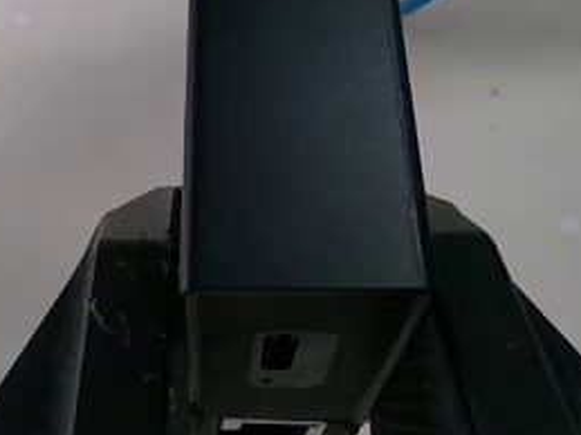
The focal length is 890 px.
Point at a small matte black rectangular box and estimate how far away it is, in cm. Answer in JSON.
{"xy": [306, 227], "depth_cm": 6.7}
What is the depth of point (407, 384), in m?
0.076
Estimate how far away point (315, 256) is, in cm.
6.6
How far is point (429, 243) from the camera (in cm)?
6.7
